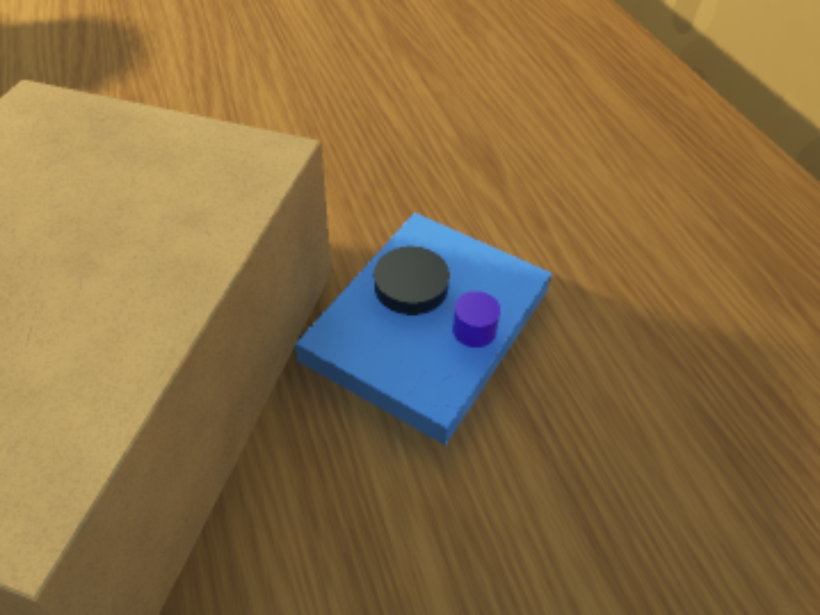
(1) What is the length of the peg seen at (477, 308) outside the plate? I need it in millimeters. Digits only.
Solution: 16
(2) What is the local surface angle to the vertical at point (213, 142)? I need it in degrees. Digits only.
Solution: 90
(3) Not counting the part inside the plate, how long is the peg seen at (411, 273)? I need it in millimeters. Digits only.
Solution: 10
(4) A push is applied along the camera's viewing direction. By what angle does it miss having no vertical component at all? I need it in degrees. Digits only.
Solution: 51
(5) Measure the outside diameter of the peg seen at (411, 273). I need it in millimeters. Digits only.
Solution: 38
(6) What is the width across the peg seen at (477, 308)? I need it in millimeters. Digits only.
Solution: 21
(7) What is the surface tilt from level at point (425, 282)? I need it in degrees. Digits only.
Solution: 0
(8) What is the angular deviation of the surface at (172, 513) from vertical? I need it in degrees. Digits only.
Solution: 0
